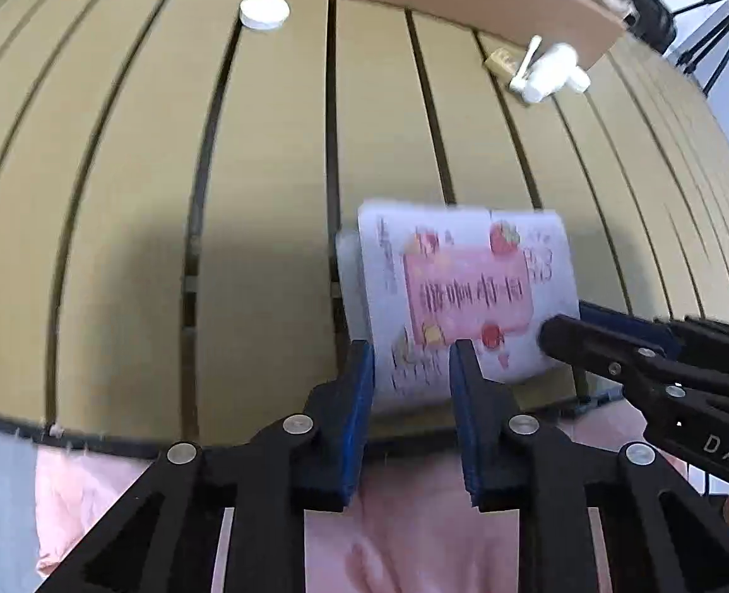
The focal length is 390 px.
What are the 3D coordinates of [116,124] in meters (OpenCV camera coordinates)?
(-0.121, -0.076, 0.144)

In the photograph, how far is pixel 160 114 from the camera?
0.153 meters

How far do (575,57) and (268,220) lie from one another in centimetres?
28.1

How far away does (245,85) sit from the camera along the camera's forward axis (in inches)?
6.73

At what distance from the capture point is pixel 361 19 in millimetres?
213

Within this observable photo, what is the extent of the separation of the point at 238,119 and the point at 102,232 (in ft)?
0.269

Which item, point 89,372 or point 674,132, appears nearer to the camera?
point 89,372

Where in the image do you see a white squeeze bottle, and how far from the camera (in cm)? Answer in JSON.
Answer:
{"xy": [546, 71], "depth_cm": 21.8}

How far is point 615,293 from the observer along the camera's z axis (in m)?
0.200

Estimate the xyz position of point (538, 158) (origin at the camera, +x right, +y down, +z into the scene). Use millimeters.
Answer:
(109, -86, 216)

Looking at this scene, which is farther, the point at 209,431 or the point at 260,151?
the point at 260,151

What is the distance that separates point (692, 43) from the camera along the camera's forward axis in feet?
2.633

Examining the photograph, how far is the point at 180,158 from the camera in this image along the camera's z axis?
15.0cm

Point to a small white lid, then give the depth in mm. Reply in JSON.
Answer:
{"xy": [264, 12], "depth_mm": 179}

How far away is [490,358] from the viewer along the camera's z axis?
149 millimetres

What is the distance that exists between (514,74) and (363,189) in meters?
0.154

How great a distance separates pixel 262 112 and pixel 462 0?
18.2 cm

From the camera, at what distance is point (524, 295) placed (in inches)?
6.00

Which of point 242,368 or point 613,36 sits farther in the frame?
point 613,36
